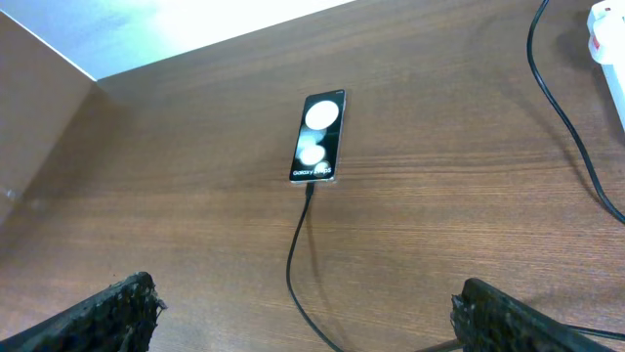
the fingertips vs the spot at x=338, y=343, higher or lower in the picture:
higher
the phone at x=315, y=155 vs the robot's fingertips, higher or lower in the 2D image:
higher
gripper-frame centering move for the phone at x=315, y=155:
0.7 cm right, then 9.9 cm down
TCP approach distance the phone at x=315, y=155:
37.0 cm
